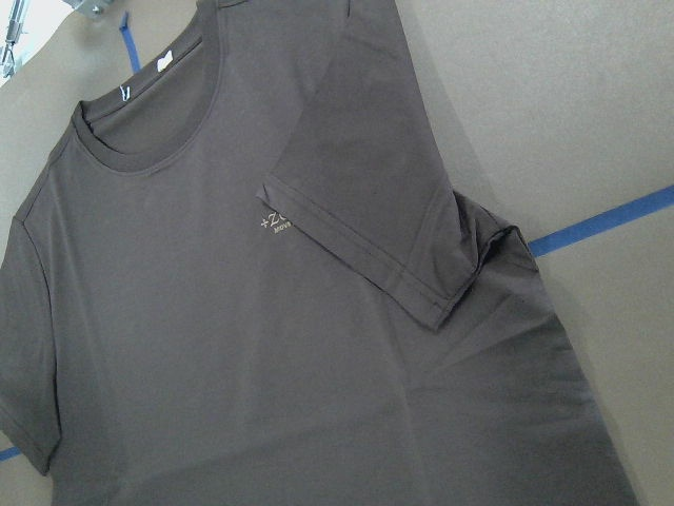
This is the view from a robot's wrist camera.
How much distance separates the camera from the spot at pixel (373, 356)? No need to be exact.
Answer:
13 inches
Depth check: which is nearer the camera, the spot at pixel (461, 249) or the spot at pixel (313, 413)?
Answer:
the spot at pixel (461, 249)
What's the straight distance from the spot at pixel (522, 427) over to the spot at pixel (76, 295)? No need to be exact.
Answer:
16 inches
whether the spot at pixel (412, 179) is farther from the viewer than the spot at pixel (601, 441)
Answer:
yes
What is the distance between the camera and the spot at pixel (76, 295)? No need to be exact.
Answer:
19 inches
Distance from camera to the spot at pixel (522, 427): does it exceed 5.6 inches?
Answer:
yes
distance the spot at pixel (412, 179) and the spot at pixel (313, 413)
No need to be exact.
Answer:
7 inches
